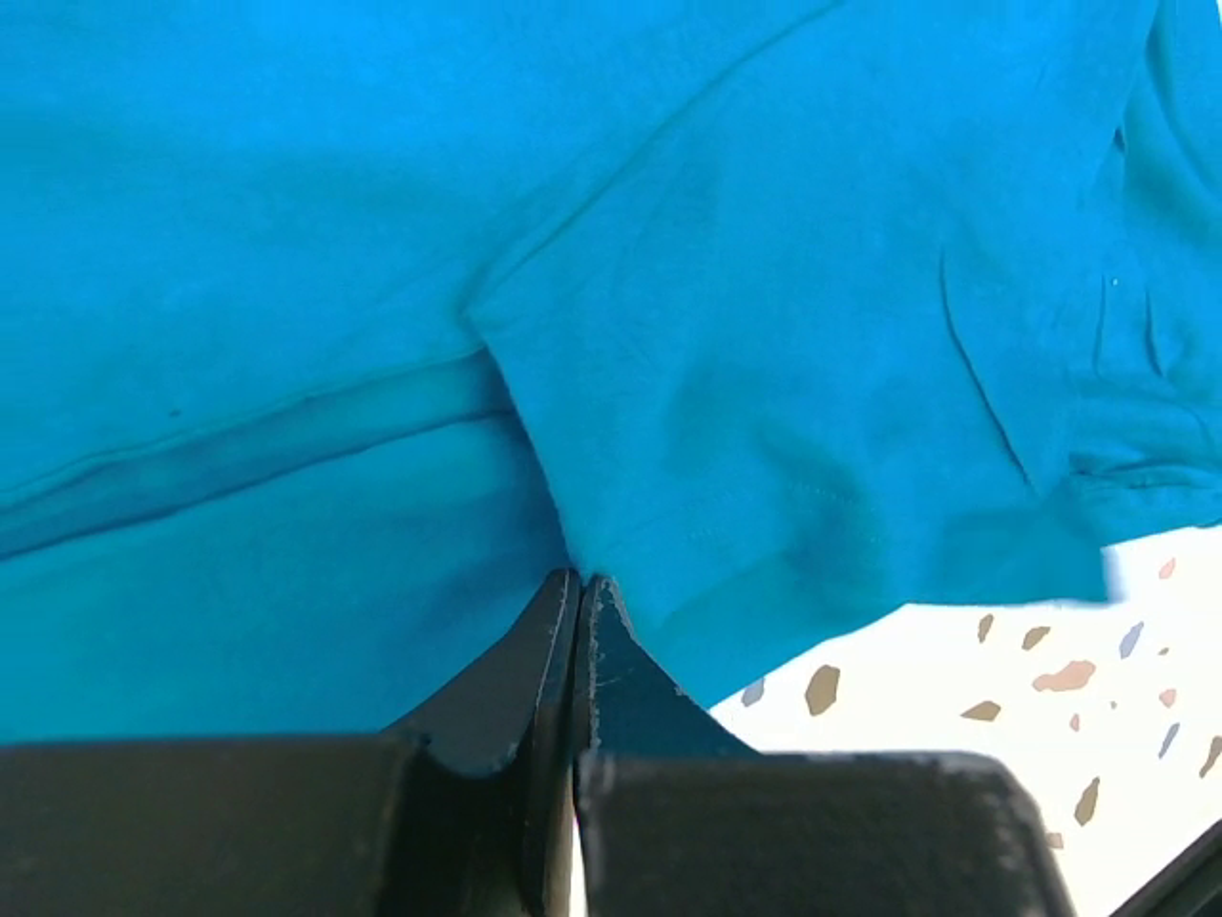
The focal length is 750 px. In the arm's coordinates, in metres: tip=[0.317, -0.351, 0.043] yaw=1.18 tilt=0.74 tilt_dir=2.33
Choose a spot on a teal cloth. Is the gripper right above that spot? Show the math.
Teal cloth: at (764, 287)
Spot straight below the gripper: (546, 551)
Error right in the picture ≈ 0.054 m
Error up in the picture ≈ 0.061 m
Picture right, in the arm's axes = (cos(yaw), sin(yaw)) = (cos(1.18), sin(1.18)) = (0.381, 0.925)
Picture up, in the arm's axes = (-sin(yaw), cos(yaw)) = (-0.925, 0.381)
Move = error right × picture right + error up × picture up = 0.054 × (0.381, 0.925) + 0.061 × (-0.925, 0.381) = (-0.036, 0.073) m
Goal = tip + move = (0.317, -0.351) + (-0.036, 0.073) = (0.281, -0.278) m
Distance to move = √((-0.036)² + 0.073²) = 0.081 m
Lined up (within 0.02 m)? 0.081 ≥ 0.02, so no
